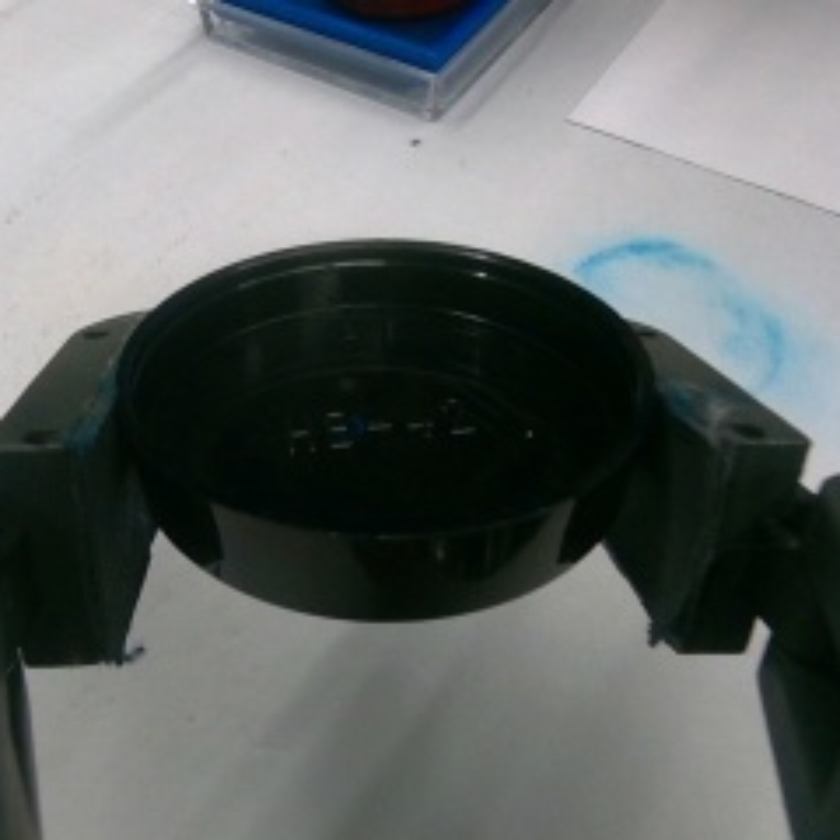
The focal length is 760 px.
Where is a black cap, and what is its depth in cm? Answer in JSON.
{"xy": [383, 442], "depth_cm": 10.2}
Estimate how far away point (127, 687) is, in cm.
13.4
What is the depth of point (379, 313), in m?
0.108
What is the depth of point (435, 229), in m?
0.185
